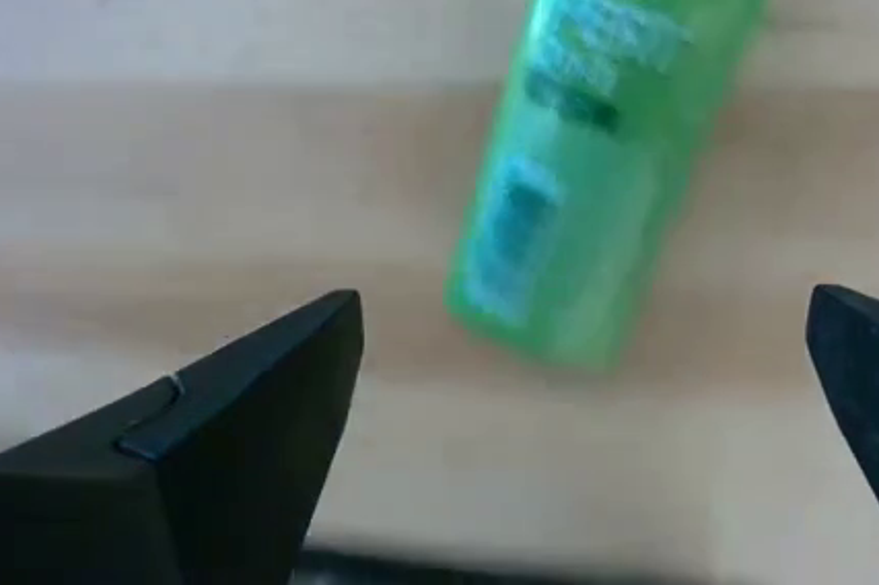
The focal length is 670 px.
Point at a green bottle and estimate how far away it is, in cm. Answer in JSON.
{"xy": [649, 5], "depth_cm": 10.7}
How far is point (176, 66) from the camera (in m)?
0.15
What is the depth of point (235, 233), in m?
0.17
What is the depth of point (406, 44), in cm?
14.1
